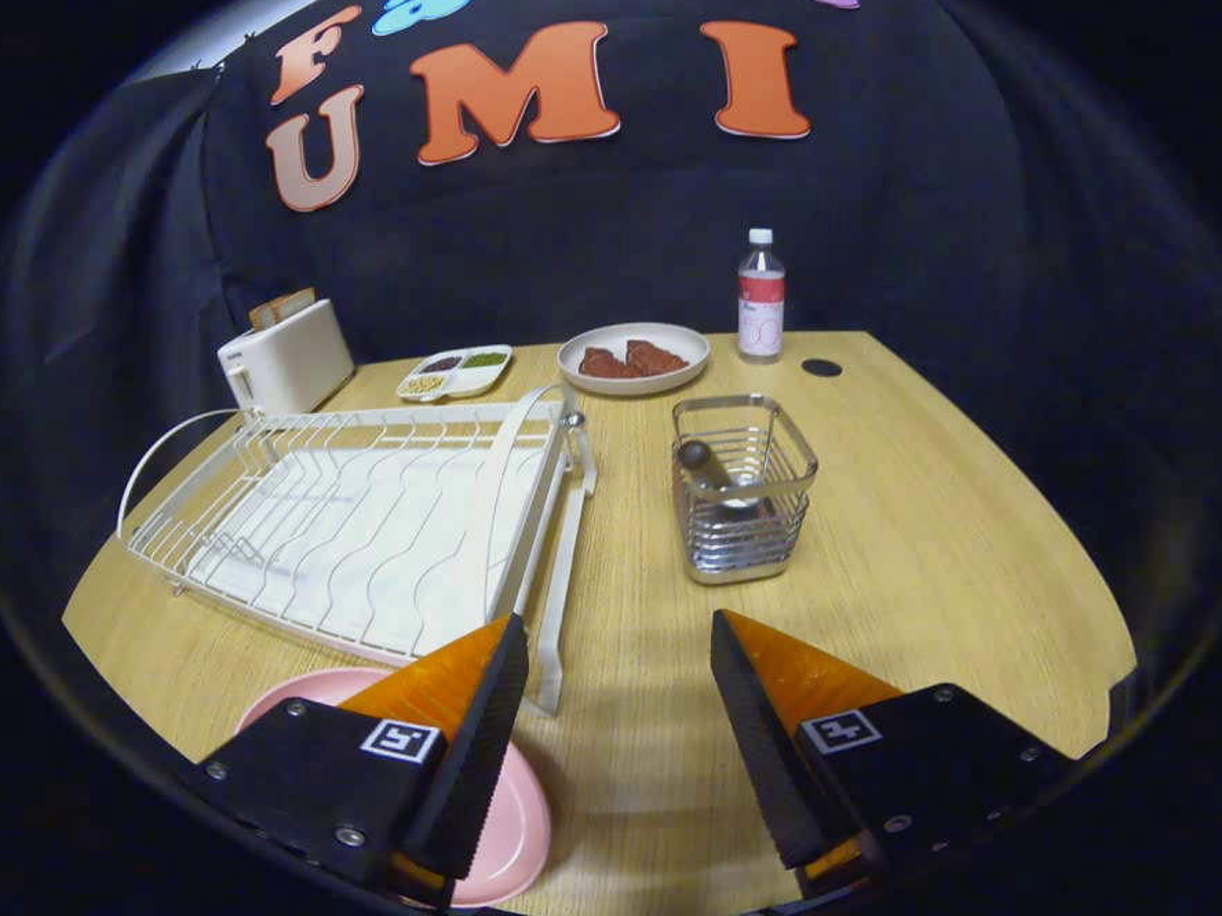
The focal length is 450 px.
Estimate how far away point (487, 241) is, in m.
0.647
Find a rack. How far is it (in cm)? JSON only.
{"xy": [354, 521], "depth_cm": 33.9}
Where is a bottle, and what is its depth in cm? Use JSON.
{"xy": [758, 273], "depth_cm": 48.6}
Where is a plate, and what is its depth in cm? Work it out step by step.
Location: (667, 335)
Opposite edges: (558, 359), (707, 359)
Span in pixels = 707 − 558 = 149 px
Actual span ≈ 19.1 cm
Distance = focal length × actual span / span in pixels = 450 × 19.1 / 149 = 57.7 cm
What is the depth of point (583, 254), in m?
0.647
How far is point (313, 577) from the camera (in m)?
0.283
